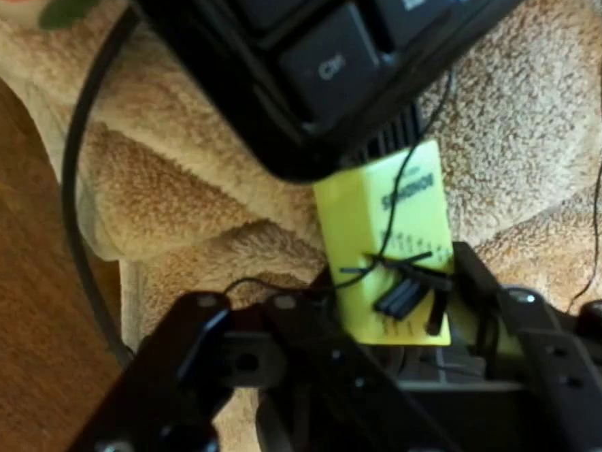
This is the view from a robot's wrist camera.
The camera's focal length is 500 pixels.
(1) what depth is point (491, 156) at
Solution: Looks like 21.8 centimetres.
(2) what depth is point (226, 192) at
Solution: Looks like 17.5 centimetres.
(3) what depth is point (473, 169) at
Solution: Looks like 21.6 centimetres.
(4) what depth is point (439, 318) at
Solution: Looks like 15.1 centimetres.
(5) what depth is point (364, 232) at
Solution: Looks like 14.6 centimetres.
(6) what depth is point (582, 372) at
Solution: Looks like 9.1 centimetres.
